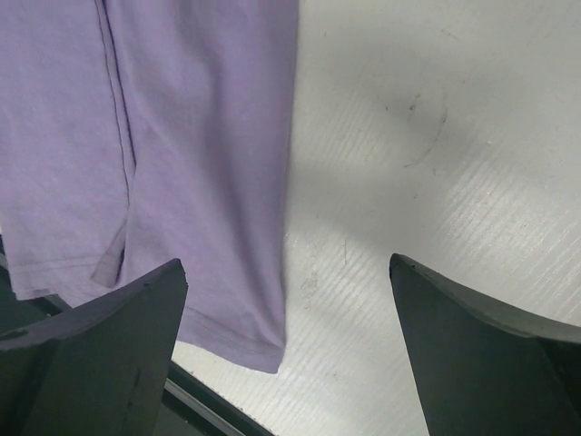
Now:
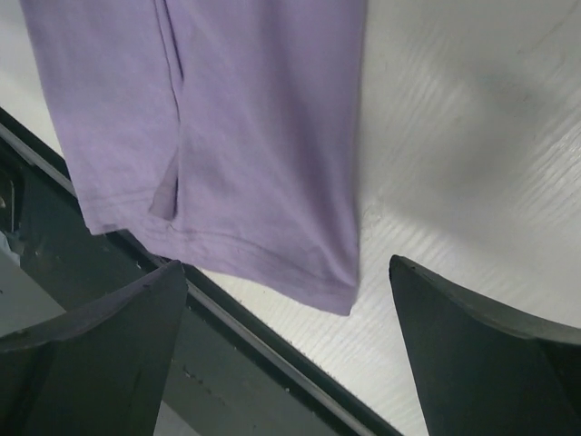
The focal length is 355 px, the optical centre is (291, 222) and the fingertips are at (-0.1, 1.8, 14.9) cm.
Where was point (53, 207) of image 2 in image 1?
out of view
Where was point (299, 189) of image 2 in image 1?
[235, 263]
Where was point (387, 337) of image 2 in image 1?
[329, 394]
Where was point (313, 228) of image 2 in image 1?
[246, 296]
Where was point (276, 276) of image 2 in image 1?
[211, 338]
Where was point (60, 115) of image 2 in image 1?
[3, 182]
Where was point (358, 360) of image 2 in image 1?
[304, 419]
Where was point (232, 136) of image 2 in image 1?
[178, 216]
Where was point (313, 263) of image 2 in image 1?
[246, 327]
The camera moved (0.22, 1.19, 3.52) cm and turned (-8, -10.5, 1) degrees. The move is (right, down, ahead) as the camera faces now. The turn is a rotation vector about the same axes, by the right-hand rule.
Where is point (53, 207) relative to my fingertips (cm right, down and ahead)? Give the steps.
Match in image 1: out of view, so can't triangulate
Estimated depth ≈ 30.7 cm
Right of the camera ≈ -20.9 cm
Down from the camera ≈ -1.3 cm
From the fingertips = (right, down, depth) - fingertips = (-20.9, -1.3, 30.7) - (-0.1, 1.8, 14.9) = (-20.8, -3.1, 15.8) cm
Between the fingers? no
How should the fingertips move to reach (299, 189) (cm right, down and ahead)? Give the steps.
Match in image 1: (235, 263)
Lens distortion: small
Corrected for the turn = (235, 263) rotated by (8, 10.5, -1) degrees = (301, 213)
Disparity in y = 213 - 189 = 24 px
Pixels from centre = 213 - 222 = -9 px
Depth = (focal length * move down - pixels from centre * move ahead) / disparity = (355 * 1.19 - (-9) * 3.52) / 24 = (422.45 - (-31.68)) / 24 = 454.13 / 24 = 18.9 cm
Right of the camera = (x - centre x) * depth / focal length = (299 - 291) * 18.9 / 355 = 0.4 cm
Down from the camera = (y - centre y) * depth / focal length = (189 - 222) * 18.9 / 355 = -1.8 cm
From the fingertips = (right, down, depth) - fingertips = (0.4, -1.8, 18.9) - (-0.1, 1.8, 14.9) = (0.5, -3.6, 4.0) cm
Between the fingers? no
